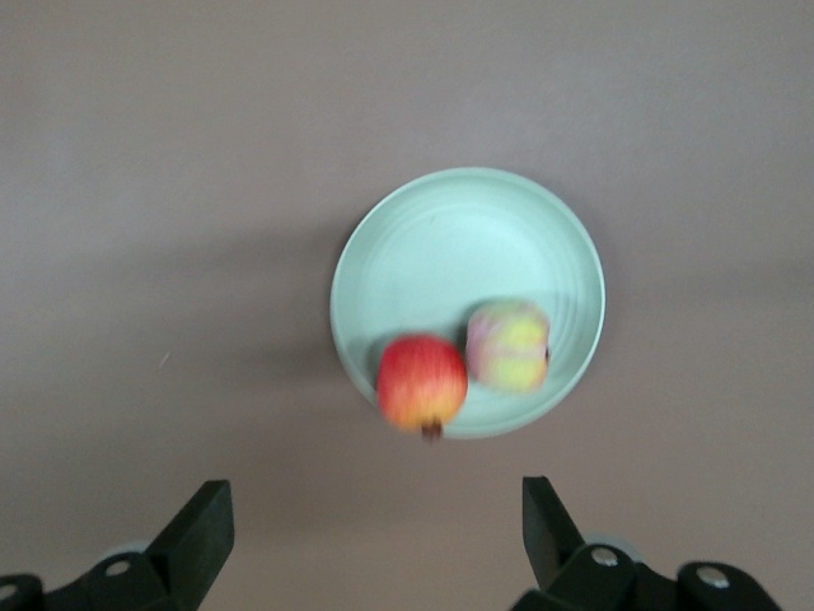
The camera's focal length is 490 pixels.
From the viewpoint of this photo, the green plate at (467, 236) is 41 cm away.
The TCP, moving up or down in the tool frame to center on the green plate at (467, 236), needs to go 9 cm up.
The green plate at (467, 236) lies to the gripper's right.
